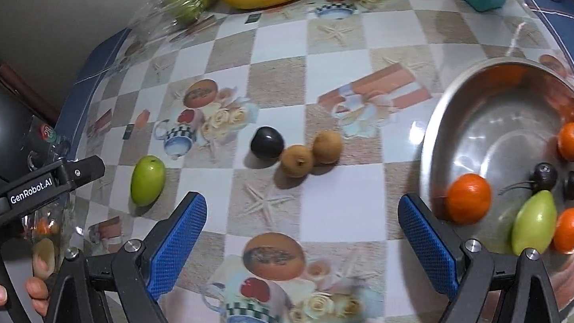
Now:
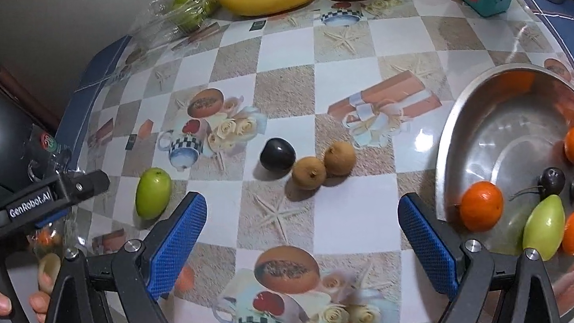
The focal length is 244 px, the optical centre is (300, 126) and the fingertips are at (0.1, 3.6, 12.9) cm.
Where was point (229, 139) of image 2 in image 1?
[222, 128]
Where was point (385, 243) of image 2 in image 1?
[371, 233]
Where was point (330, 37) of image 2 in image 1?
[323, 30]
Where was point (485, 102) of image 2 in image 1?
[476, 94]
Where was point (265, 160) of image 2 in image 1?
[255, 149]
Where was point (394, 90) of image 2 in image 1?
[384, 81]
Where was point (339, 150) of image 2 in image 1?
[327, 139]
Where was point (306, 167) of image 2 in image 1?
[294, 155]
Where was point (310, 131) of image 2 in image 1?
[300, 120]
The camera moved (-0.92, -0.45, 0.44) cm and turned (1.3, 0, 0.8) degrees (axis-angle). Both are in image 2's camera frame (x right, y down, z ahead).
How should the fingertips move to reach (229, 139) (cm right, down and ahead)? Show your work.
In image 1: (222, 128)
Lens distortion: small
Without the rotation = (222, 128) rotated by (-1.3, 0, -0.8) degrees = (222, 135)
Shift in x = 222 − 229 = -7 px, too small to triangulate
Depth ≈ 23.9 cm
Right of the camera = (x − centre x) × depth / focal length = (229 − 300) × 23.9 / 244 = -7.0 cm
Down from the camera = (y − centre y) × depth / focal length = (139 − 126) × 23.9 / 244 = 1.3 cm
From the fingertips = (right, down, depth) − fingertips = (-7.0, 1.3, 23.9) − (0.1, 3.6, 12.9) = (-7.1, -2.3, 11.0) cm
Between the fingers? no
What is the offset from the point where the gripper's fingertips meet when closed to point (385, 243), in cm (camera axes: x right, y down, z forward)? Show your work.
In image 1: (371, 233)
Lens distortion: too large to triangulate
Depth ≈ 15.9 cm
Right of the camera ≈ 6.3 cm
Down from the camera ≈ 8.7 cm
From the fingertips = (right, down, depth) − fingertips = (6.3, 8.7, 15.9) − (0.1, 3.6, 12.9) = (6.2, 5.1, 3.0) cm
Between the fingers? no
